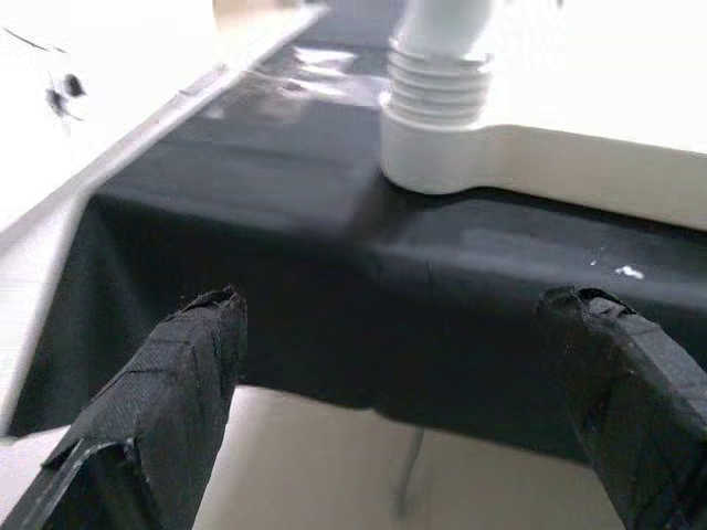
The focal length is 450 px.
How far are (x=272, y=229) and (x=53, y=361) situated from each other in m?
0.129

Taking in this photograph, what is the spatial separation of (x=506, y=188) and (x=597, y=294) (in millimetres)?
144

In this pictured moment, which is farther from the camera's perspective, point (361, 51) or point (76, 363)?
point (361, 51)

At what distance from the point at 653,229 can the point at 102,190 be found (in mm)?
264

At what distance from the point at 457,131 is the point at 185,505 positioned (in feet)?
0.593

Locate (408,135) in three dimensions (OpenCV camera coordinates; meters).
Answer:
(0.026, -0.058, 0.207)

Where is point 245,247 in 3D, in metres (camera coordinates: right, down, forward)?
(-0.048, -0.006, 0.200)

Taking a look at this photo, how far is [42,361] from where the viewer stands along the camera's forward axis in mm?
211

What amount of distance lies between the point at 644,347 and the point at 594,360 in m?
0.010

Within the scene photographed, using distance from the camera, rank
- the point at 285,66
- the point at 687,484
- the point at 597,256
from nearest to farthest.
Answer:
the point at 687,484 → the point at 597,256 → the point at 285,66

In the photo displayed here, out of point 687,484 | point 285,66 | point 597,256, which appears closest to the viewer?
point 687,484

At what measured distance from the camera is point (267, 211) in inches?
7.91

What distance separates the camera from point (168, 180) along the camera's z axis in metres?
0.218

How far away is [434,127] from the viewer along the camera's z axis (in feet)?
0.661

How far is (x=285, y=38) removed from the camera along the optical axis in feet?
1.235

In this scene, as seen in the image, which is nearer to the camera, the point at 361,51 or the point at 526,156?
the point at 526,156

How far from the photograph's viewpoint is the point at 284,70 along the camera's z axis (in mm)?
321

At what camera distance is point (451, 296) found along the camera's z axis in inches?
7.38

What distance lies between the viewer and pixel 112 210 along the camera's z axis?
21.2 cm

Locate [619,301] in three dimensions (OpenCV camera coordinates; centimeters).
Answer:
(5.3, 0.8, 8.8)

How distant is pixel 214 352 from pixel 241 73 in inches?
11.25

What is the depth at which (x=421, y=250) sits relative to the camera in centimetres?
19.1

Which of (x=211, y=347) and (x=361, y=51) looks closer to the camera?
(x=211, y=347)
